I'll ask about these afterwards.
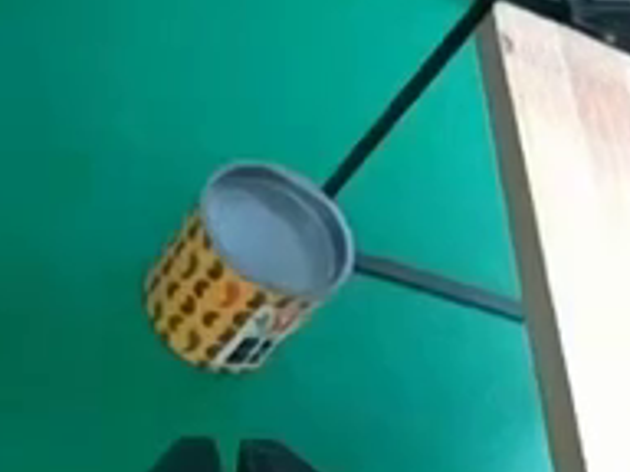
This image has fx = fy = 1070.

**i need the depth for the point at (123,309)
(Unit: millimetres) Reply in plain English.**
The point at (123,309) sits 420 mm from the camera.

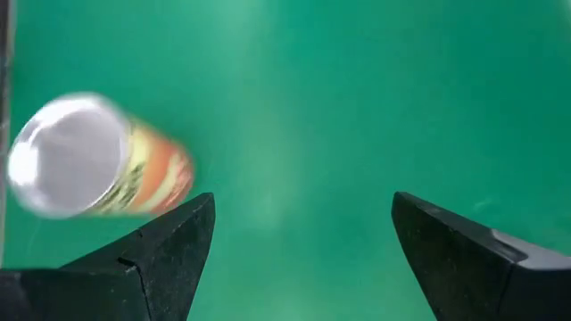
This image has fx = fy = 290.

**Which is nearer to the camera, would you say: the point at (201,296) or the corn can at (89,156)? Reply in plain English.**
Of the point at (201,296) and the corn can at (89,156), the lower depth value goes to the corn can at (89,156).

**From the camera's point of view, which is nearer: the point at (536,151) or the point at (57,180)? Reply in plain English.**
In the comparison between the point at (536,151) and the point at (57,180), the closer to the camera is the point at (57,180).

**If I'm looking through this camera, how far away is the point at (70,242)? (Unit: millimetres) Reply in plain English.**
From the lens, the point at (70,242) is about 259 mm away.

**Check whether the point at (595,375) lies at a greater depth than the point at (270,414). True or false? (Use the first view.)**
False.

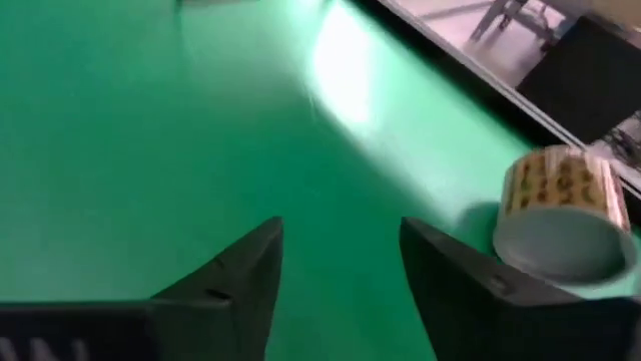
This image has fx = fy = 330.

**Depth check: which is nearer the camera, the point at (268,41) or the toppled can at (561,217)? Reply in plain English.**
Between the point at (268,41) and the toppled can at (561,217), the one more in the foreground is the toppled can at (561,217).

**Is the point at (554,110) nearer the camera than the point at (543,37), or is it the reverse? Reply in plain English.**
In the depth comparison of the point at (554,110) and the point at (543,37), the closer one is the point at (554,110).

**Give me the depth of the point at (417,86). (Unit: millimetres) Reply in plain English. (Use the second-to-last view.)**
From the look of it, the point at (417,86) is 257 mm from the camera.

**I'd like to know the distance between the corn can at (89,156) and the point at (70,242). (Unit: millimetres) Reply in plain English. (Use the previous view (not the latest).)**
Measured point to point, the corn can at (89,156) and the point at (70,242) are 151 mm apart.

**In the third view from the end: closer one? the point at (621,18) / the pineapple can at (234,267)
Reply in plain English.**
Out of the point at (621,18) and the pineapple can at (234,267), closest to the camera is the pineapple can at (234,267).

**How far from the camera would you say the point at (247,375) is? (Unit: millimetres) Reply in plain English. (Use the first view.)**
The point at (247,375) lies at roughly 432 mm from the camera.

